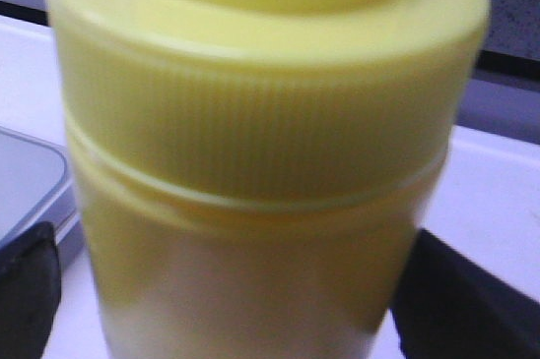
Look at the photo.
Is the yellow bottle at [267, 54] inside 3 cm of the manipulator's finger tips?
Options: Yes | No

No

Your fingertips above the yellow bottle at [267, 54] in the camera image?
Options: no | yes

no

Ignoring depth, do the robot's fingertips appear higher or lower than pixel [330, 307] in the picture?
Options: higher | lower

higher

